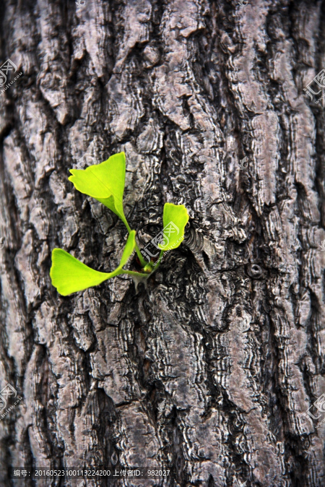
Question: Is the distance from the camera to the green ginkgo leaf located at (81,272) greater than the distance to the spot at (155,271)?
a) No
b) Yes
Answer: a)

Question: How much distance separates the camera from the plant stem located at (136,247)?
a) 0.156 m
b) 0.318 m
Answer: a)

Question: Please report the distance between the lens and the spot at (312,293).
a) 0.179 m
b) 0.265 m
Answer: a)

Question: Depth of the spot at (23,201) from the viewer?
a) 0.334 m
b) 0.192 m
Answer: b)

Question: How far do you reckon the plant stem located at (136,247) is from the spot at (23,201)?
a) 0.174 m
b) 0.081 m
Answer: b)

